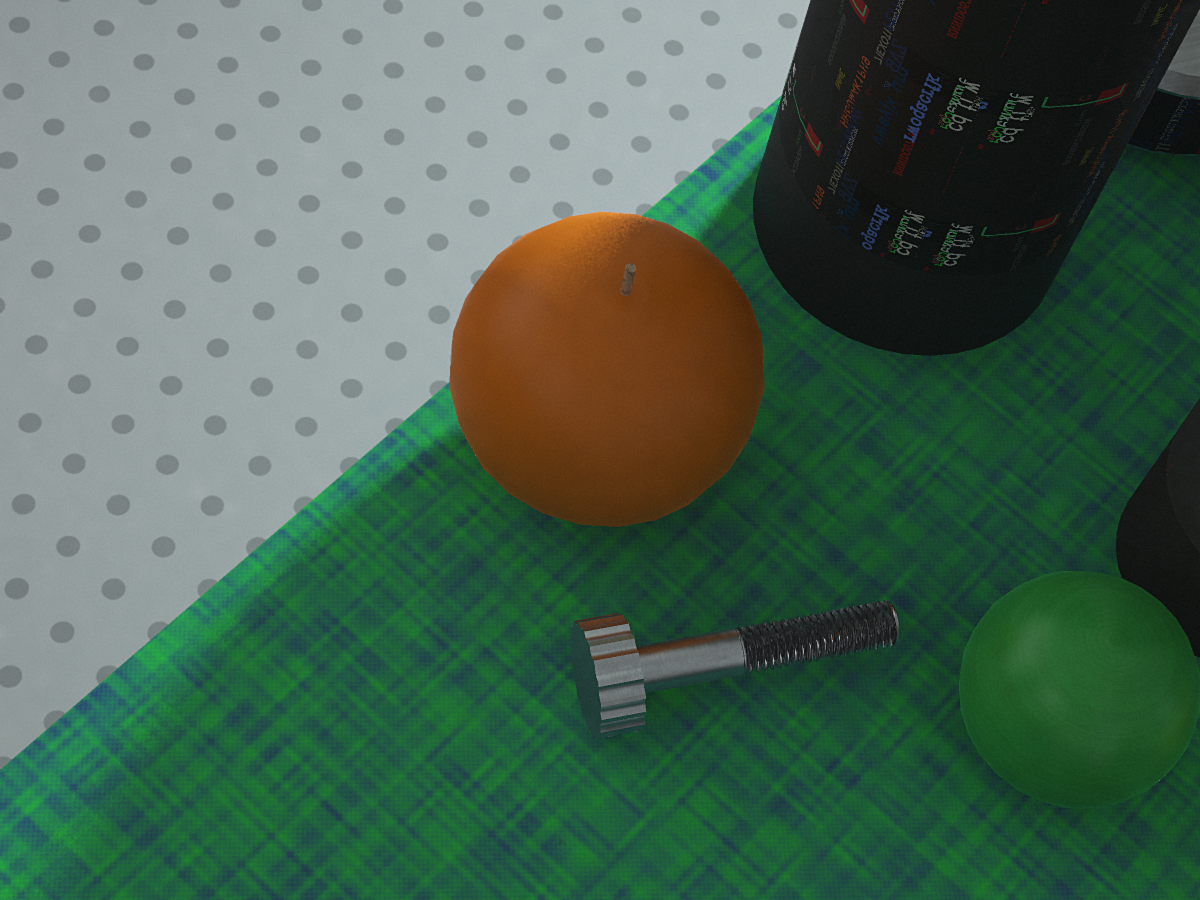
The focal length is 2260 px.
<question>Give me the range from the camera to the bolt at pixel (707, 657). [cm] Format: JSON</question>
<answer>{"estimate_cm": 54.5}</answer>
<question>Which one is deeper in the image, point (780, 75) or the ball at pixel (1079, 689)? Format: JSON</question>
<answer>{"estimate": "point (780, 75)"}</answer>
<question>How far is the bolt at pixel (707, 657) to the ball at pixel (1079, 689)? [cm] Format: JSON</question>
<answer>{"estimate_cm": 8.8}</answer>
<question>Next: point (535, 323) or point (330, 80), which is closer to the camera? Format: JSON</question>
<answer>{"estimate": "point (535, 323)"}</answer>
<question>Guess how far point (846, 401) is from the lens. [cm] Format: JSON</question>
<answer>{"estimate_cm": 60.8}</answer>
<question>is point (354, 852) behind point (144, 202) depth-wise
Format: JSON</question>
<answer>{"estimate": false}</answer>
